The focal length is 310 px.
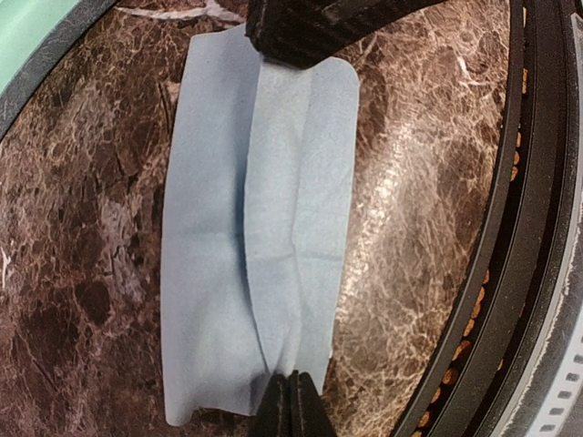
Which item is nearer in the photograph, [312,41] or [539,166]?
[312,41]

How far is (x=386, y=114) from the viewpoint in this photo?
108mm

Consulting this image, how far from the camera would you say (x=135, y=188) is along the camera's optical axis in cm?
10.2

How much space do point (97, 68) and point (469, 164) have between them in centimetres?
15.7

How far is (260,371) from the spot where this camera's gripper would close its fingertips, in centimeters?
1.2

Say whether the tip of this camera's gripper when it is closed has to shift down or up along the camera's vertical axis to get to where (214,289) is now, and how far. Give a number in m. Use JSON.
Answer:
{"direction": "up", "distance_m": 0.031}

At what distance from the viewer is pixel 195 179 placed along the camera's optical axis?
0.10 m

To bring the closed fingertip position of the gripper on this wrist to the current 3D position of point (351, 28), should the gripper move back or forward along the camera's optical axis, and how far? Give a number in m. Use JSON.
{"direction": "back", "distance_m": 0.032}

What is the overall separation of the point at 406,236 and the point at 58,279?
0.13 m

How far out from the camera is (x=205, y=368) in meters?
0.10

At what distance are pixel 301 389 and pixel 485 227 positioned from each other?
0.307ft

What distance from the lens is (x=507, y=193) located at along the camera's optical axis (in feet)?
0.36

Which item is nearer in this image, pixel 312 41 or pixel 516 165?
pixel 312 41

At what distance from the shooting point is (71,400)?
0.10 meters

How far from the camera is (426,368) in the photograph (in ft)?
0.34

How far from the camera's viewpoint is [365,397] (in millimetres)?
103

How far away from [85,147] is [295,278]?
0.09 meters

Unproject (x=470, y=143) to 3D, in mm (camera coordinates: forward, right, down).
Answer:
(110, 77, -31)

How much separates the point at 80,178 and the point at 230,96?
65 millimetres

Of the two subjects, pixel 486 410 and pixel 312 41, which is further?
pixel 486 410

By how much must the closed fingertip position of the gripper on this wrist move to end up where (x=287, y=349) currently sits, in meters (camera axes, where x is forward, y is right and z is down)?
(0.005, -0.001, -0.011)

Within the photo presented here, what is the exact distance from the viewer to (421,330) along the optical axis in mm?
106

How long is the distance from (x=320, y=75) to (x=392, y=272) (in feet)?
0.25

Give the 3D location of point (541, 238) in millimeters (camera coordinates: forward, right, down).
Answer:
(110, 119, 9)

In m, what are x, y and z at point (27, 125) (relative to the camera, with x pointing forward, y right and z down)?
(0.100, -0.111, -0.041)
